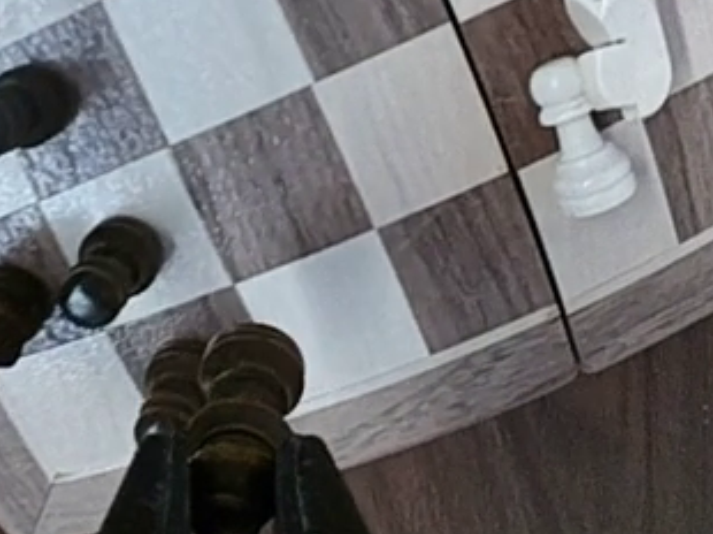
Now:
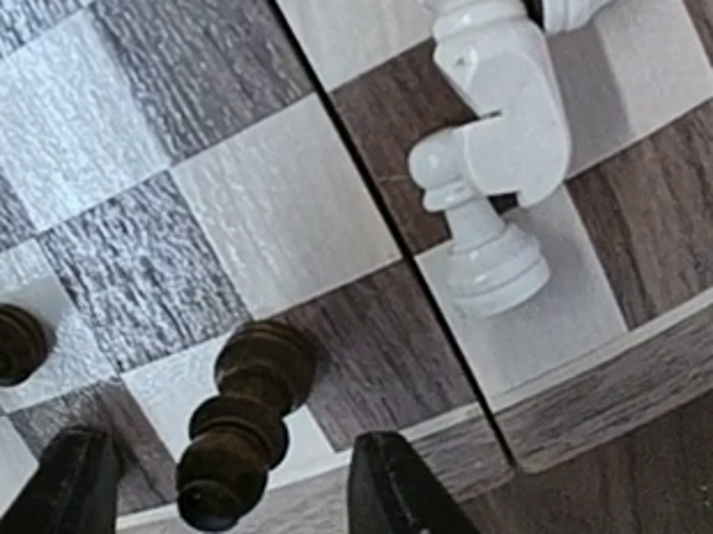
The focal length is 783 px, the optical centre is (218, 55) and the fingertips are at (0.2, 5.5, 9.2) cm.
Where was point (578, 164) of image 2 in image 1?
[669, 91]
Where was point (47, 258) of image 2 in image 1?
[175, 170]
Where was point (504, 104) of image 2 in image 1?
[628, 34]
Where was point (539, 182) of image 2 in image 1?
[649, 100]
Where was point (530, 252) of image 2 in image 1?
[623, 164]
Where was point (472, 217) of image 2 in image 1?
[584, 131]
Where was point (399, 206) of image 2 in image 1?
[509, 125]
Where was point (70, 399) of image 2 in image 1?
[176, 312]
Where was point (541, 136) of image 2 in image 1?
[652, 63]
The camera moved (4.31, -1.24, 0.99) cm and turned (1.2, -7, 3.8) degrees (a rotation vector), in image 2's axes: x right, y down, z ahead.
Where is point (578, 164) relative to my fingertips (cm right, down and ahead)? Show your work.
In image 1: (669, 91)
Lens distortion: too large to triangulate
Depth by eye ~ 11.4 cm
Right of the camera ~ 5.7 cm
Down from the camera ~ 1.7 cm
Offset = (right, down, depth) - fingertips = (5.7, 1.7, 11.4) - (0.2, 5.5, 9.2) = (5.5, -3.8, 2.2) cm
If I closed now, would that point be between the fingertips? no
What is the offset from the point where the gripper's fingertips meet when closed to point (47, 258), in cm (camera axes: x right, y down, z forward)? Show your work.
In image 1: (175, 170)
Lens distortion: small
Without the rotation = (175, 170) rotated by (-1.2, 7, -3.8) degrees = (279, 186)
Disparity in x = 279 - 47 = 232 px
Pixels from centre = 279 - 218 = 61 px
Depth = (focal length * move right - pixels from centre * move ahead) / disparity = (783 * 4.31 - 61 * 0.99) / 232 = (3374.73 - 60.39) / 232 = 3314.34 / 232 = 14.3 cm
Right of the camera ~ -3.3 cm
Down from the camera ~ 3.9 cm
Offset = (right, down, depth) - fingertips = (-3.3, 3.9, 14.3) - (0.2, 5.5, 9.2) = (-3.5, -1.6, 5.1) cm
If I closed now, would that point be between the fingertips? no
